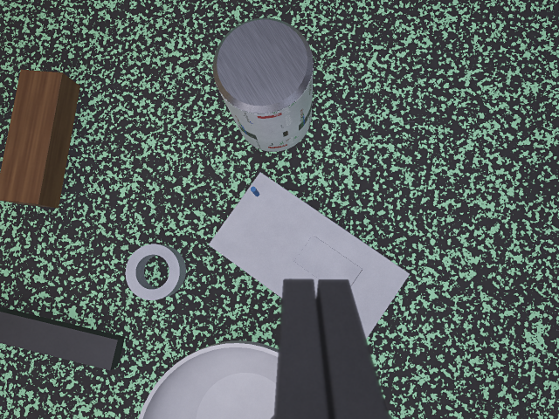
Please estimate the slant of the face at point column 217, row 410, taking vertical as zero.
90 degrees.
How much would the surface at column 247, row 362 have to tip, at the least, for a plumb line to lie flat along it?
57 degrees.
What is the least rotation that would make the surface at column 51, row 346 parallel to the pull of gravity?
90 degrees.
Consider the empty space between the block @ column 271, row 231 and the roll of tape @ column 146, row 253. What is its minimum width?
0.032m.
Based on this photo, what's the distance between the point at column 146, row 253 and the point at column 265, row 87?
0.191m.
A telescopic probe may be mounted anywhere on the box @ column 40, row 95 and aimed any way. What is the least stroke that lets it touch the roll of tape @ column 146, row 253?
0.099m.
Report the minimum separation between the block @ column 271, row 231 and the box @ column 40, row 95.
0.164m.
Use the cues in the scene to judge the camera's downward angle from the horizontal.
82 degrees.
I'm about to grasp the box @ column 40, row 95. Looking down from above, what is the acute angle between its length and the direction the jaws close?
84 degrees.
